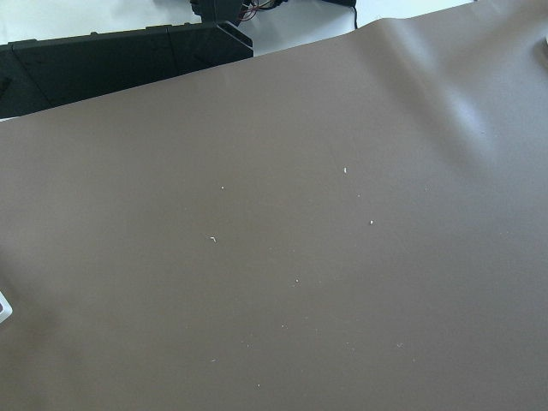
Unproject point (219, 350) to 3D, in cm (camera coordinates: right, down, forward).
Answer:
(-5.3, 13.9, 38.8)

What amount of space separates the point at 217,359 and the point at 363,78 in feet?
1.30

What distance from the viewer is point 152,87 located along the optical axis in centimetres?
51.7

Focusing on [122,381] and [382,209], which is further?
[382,209]

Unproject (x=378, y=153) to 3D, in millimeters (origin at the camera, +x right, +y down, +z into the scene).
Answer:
(127, -66, 489)

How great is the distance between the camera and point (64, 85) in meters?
0.53

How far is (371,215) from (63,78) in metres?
0.43

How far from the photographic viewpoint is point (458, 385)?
384mm

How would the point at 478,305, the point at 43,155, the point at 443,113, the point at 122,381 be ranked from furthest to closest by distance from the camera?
the point at 443,113 → the point at 43,155 → the point at 478,305 → the point at 122,381

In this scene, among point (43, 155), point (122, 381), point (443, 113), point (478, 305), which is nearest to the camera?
point (122, 381)

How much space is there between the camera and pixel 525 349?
0.40m

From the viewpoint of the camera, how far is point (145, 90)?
1.688 ft

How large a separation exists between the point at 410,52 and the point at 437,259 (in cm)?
30.1

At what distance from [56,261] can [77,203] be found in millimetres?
68

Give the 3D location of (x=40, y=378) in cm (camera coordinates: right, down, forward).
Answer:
(-21.9, 16.1, 37.1)

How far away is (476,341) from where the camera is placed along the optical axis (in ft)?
1.32

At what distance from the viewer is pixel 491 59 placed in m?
0.56

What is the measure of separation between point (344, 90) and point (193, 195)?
24.4 centimetres

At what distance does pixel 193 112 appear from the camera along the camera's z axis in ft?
1.65

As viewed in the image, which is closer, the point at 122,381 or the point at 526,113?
the point at 122,381

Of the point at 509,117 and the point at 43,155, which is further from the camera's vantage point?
the point at 509,117

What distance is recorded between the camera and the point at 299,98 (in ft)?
1.70

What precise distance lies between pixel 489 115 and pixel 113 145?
1.571 ft
